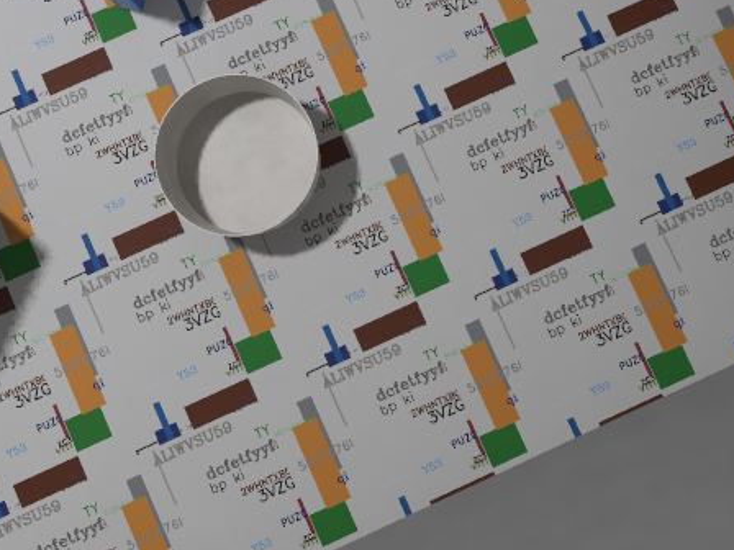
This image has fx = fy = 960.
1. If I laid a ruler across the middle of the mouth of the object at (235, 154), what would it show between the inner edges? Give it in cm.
13.1
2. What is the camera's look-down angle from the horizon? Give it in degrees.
87
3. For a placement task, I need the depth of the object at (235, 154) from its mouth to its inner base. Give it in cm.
5.8
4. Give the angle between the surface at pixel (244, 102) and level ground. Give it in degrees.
0
